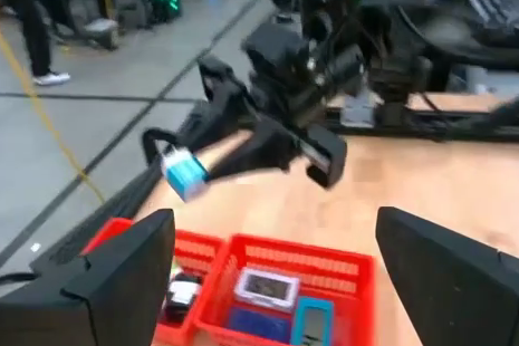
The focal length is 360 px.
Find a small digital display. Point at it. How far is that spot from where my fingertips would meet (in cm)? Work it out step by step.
Where the fingertips would meet: at (274, 219), depth ≈ 11.0 cm
Small digital display: at (263, 286), depth ≈ 39.0 cm
Ahead = object depth - fingertip depth = 39.0 - 11.0 = 28.0 cm
Right of the fingertips ≈ 1.5 cm
Down from the fingertips ≈ 12.1 cm
Straight-line distance = √(ahead² + right² + down²) = √(28.0² + 1.5² + 12.1²) = 30.5 cm
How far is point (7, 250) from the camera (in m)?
1.650
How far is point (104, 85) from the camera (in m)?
3.176
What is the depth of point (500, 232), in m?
0.434
